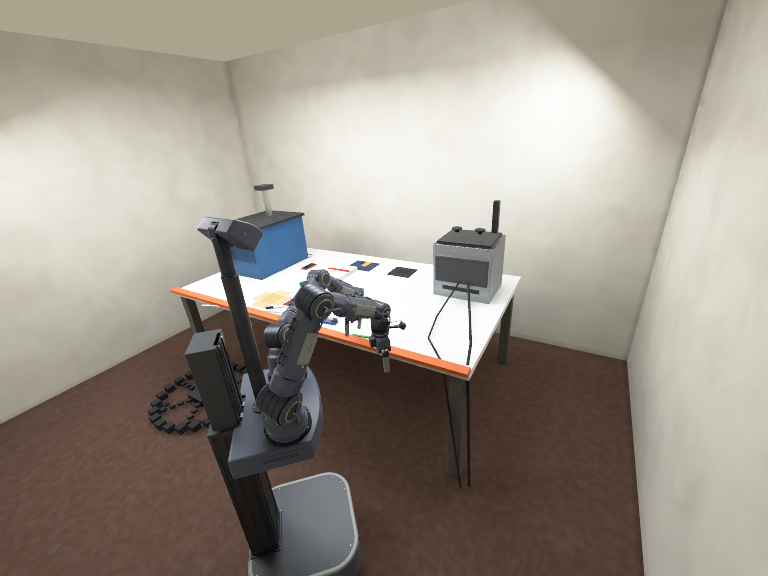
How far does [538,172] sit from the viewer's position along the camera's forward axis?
8.792 feet

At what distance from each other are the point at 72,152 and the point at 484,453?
3.900 metres

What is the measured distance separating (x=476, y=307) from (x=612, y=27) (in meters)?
1.952

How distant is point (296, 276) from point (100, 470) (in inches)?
72.59

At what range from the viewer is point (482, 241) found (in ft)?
7.331

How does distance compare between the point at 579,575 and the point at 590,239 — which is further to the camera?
the point at 590,239

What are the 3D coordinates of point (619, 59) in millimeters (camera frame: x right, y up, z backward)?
(1508, 1463, -2200)

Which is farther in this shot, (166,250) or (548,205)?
(166,250)

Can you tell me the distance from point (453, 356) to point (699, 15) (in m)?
2.400

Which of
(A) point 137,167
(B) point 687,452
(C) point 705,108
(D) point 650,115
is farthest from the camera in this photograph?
(A) point 137,167

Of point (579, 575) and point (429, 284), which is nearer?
point (579, 575)

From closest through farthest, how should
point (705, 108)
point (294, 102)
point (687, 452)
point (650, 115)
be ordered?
point (687, 452), point (705, 108), point (650, 115), point (294, 102)

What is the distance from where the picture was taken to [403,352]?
71.72 inches

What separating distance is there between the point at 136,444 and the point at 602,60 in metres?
4.098

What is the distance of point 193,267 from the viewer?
12.631ft

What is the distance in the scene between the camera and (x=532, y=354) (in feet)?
10.046

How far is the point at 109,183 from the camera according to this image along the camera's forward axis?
306.0 cm

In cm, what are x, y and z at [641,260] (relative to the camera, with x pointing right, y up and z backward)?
(192.2, 20.5, -256.6)

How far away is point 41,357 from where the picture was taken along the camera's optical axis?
9.345ft

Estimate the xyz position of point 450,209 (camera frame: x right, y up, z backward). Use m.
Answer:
(0.611, 0.721, -3.156)

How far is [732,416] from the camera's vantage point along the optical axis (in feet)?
3.427

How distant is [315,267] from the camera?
3144mm

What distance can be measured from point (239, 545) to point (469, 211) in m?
2.834
